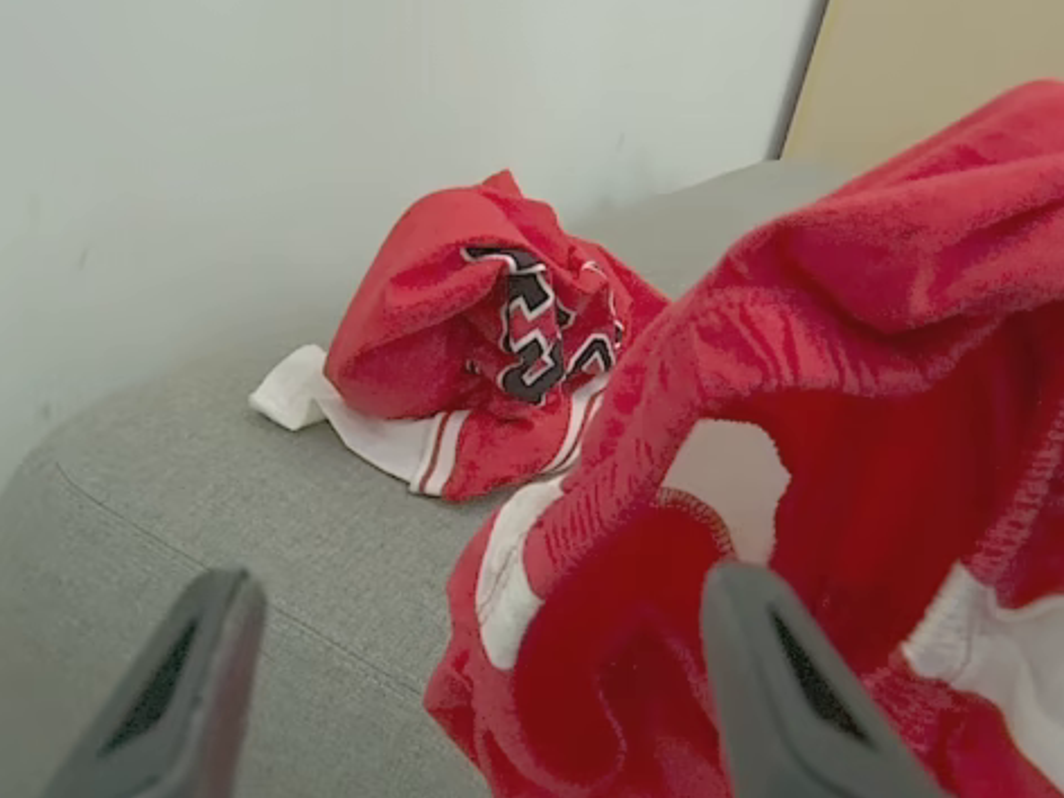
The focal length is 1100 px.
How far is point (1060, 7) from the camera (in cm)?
116.4
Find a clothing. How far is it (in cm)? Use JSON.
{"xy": [449, 382], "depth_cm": 50.6}
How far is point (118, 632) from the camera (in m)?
0.49
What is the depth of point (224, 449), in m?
0.53
